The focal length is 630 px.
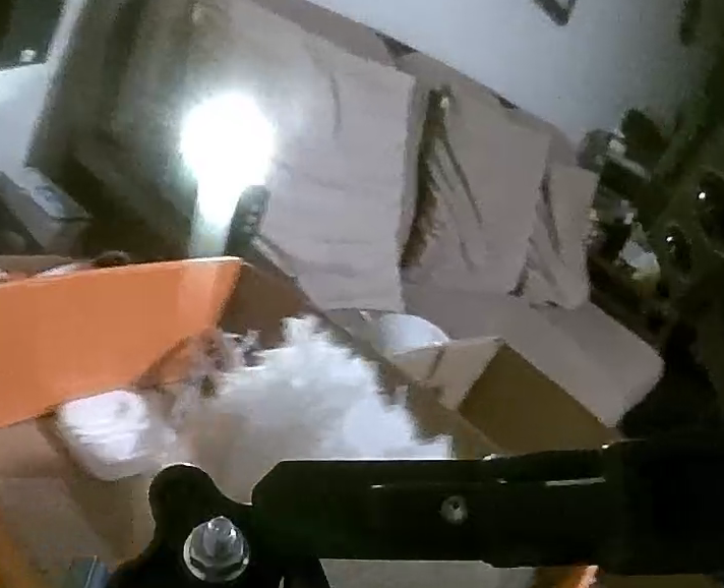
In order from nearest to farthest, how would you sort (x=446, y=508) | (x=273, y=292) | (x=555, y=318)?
(x=446, y=508) → (x=273, y=292) → (x=555, y=318)

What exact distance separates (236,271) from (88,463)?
0.165 meters

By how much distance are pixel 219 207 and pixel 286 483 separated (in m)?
0.625

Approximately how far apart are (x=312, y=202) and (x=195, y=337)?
0.656 metres

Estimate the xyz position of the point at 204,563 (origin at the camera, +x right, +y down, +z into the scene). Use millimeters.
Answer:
(-29, 51, 109)

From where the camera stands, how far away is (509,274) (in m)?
1.725

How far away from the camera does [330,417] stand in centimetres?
22.0

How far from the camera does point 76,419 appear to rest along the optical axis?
32.7cm

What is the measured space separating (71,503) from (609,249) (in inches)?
97.11

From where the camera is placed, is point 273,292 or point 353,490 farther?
point 273,292

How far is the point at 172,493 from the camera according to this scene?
0.393ft

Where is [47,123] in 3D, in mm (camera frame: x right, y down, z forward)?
(-530, -325, 991)

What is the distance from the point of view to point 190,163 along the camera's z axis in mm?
740

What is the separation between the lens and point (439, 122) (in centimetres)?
141.2

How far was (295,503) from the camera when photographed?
4.27 inches

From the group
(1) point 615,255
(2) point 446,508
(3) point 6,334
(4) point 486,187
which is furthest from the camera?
(1) point 615,255

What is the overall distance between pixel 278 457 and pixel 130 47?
3.078 ft

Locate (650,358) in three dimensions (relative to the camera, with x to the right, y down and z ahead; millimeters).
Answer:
(1020, 172, 2038)

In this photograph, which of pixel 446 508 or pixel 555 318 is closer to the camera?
pixel 446 508

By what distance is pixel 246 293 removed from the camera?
42.2 cm

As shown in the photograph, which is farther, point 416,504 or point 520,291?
point 520,291

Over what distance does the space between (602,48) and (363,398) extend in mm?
2663

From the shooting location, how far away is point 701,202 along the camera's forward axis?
0.496 feet
